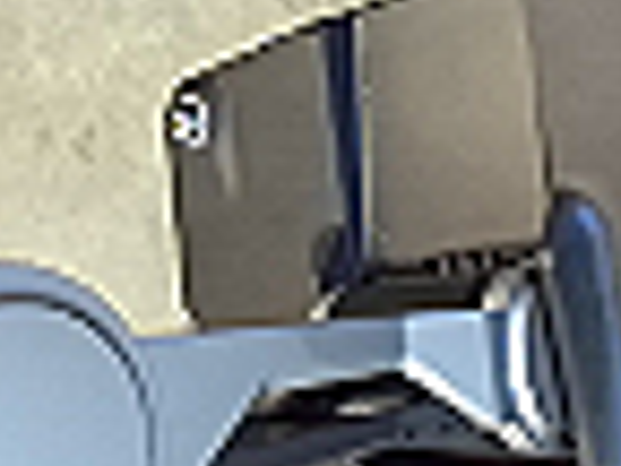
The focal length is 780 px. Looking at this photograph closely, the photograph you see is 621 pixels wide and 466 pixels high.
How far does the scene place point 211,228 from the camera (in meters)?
0.797

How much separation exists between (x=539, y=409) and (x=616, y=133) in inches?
7.64

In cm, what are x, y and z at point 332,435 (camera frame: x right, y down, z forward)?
(1.2, 10.9, 42.9)

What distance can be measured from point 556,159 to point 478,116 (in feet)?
0.356

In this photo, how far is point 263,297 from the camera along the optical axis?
75.2 cm

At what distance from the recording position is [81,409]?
26.8 cm

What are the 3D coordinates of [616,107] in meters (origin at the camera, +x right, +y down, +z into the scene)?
(0.209, -0.086, 0.519)

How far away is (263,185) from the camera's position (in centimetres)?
74.7

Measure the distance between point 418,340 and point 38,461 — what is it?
0.930 feet

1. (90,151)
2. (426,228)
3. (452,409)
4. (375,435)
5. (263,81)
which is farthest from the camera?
(90,151)

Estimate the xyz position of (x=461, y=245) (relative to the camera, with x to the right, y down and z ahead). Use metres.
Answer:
(0.126, 0.010, 0.644)

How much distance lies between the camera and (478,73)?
64.2cm

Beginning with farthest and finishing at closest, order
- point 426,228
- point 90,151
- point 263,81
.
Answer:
1. point 90,151
2. point 263,81
3. point 426,228

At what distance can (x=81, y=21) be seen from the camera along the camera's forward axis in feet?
4.232

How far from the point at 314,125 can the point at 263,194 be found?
8.9cm

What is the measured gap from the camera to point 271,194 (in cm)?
74.1

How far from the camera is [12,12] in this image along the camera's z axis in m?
1.406

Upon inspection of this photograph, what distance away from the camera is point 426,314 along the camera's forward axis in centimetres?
52.1

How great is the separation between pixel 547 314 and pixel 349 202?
0.728ft

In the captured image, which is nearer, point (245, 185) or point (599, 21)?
point (599, 21)

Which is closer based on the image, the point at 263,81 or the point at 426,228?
the point at 426,228

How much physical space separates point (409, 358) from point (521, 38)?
0.944 feet

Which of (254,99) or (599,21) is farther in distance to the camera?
(254,99)
